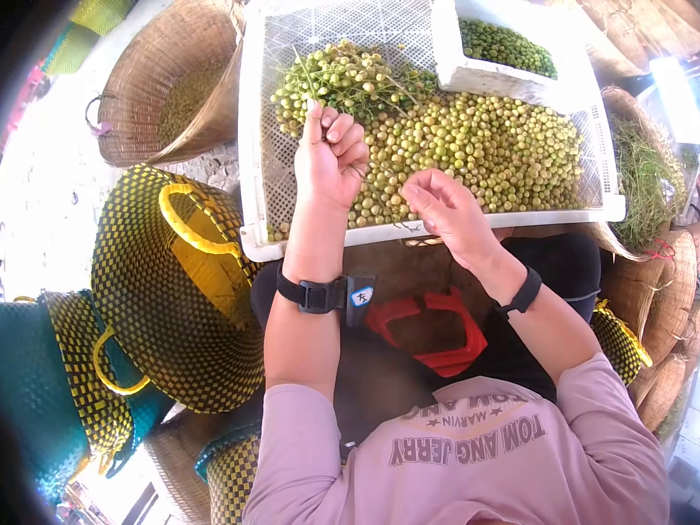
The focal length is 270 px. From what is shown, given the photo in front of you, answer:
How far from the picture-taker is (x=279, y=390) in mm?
290

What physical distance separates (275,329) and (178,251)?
0.88m

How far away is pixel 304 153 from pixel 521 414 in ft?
1.13

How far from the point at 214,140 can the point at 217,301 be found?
583 millimetres

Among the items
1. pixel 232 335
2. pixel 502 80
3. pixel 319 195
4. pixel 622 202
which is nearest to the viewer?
pixel 319 195

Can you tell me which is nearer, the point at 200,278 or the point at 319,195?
the point at 319,195

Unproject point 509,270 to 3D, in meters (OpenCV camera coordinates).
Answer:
(0.172, 0.008, 0.254)

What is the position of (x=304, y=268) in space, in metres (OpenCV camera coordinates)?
(-0.049, 0.006, 0.282)

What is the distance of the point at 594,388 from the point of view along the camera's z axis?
17.5cm

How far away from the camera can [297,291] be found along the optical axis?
0.955ft

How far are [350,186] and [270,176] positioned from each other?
0.797 ft

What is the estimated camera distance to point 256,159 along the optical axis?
1.434 ft

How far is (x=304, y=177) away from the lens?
26.6cm

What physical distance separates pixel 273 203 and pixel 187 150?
38.4cm

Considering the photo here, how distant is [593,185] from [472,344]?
510 millimetres

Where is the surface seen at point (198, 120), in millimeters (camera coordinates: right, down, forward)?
(-352, -315, 472)

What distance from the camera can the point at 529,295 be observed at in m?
0.24

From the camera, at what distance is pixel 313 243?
10.89 inches

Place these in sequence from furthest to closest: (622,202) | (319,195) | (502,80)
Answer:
1. (622,202)
2. (502,80)
3. (319,195)

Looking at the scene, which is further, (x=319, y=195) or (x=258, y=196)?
(x=258, y=196)

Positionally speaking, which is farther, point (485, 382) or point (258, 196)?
point (258, 196)

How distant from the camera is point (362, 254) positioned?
917 millimetres

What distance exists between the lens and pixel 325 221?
276 mm
